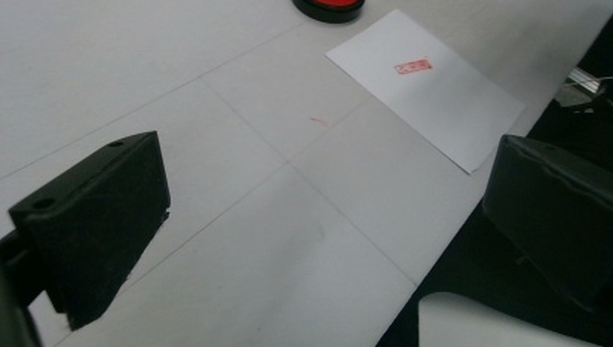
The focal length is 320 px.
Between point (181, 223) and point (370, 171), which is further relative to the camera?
point (370, 171)

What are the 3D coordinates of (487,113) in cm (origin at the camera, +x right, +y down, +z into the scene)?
(15.0, -5.0, 26.6)

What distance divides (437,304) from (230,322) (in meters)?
0.135

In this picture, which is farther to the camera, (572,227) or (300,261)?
(300,261)

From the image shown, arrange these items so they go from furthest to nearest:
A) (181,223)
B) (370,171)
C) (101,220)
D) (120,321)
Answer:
1. (370,171)
2. (181,223)
3. (120,321)
4. (101,220)

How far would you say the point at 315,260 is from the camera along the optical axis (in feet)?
0.595

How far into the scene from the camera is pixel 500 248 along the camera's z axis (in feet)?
0.741

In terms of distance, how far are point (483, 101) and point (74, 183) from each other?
0.294 meters

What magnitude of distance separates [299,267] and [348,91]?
0.463 ft

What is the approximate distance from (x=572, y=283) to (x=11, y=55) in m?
0.303

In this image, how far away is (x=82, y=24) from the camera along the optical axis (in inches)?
9.18

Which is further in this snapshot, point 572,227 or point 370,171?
point 370,171

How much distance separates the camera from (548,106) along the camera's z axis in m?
0.301

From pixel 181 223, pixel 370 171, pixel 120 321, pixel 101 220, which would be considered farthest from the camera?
pixel 370 171

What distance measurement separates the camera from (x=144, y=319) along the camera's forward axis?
15.2 cm

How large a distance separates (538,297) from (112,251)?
0.251m

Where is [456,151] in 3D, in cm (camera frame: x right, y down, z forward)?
(11.1, -1.6, 24.0)

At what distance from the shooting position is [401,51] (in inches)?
11.22

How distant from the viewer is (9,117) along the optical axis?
0.188 m

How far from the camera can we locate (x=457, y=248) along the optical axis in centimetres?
22.1

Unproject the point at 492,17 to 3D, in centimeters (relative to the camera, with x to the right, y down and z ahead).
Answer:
(19.6, -16.5, 33.9)

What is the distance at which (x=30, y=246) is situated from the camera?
5.3 centimetres

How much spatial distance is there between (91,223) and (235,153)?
0.146m
